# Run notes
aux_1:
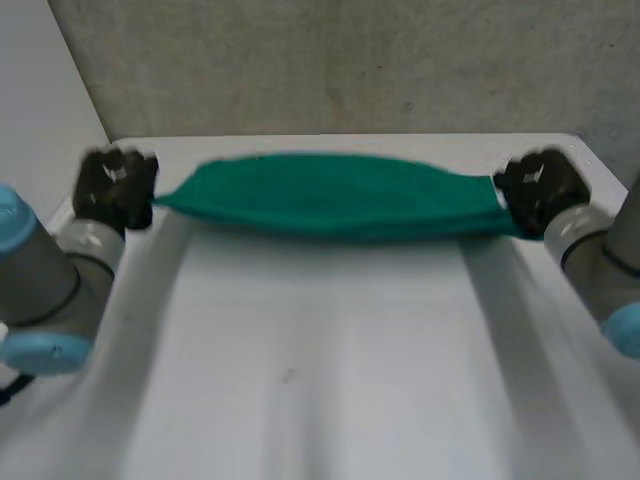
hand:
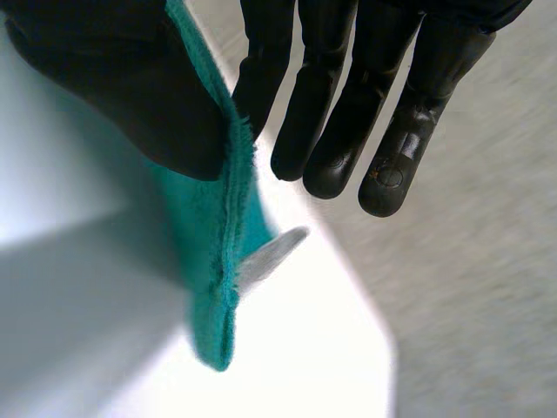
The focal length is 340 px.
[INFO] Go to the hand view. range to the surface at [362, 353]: 0.557 metres
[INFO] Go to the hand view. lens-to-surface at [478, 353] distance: 0.610 metres
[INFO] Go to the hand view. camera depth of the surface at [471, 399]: 0.629 metres
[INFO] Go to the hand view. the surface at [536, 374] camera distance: 0.582 metres
